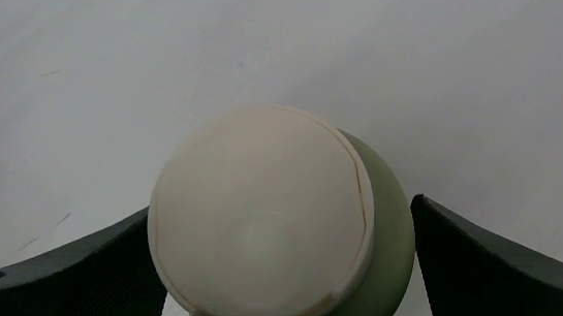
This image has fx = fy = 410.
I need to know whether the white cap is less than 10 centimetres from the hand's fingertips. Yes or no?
Yes.
